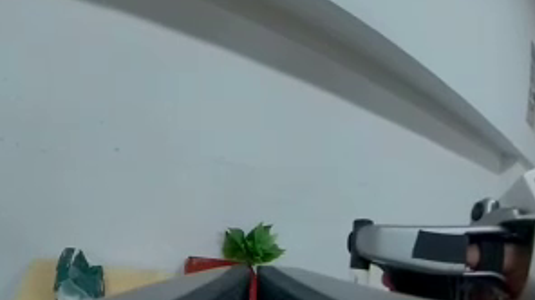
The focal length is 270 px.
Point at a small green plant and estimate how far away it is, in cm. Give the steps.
Position in the image: (255, 246)
Edges: (222, 249), (276, 242)
Size in the image = sqrt((276 - 222)^2 + (249 - 242)^2) = 54 px
Physical size ≈ 15.5 cm
Distance from the camera = focal length * physical size / size in the image = 270 * 15.5 / 54 = 77.5 cm
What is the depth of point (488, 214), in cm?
18.3
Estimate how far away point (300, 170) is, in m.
0.796
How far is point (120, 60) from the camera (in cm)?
56.9
